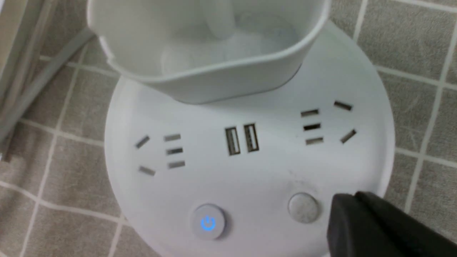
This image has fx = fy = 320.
Operator: What's the distance from my viewpoint to the plain grey button at column 303, row 208?
A) 2.5cm
B) 14.1cm
C) 4.4cm
D) 7.9cm
Robot: B
Operator: Before the grasp: does the plain grey button at column 303, row 208 fit within a 3cm grip aperture?
A) No
B) Yes
Robot: B
Operator: How far is the power button at column 209, row 223 to the plain grey button at column 303, row 208?
A) 8.1cm
B) 15.6cm
C) 4.2cm
Robot: C
Operator: How far does the camera sit from the power button at column 209, row 223?
A) 14.3cm
B) 6.7cm
Robot: A
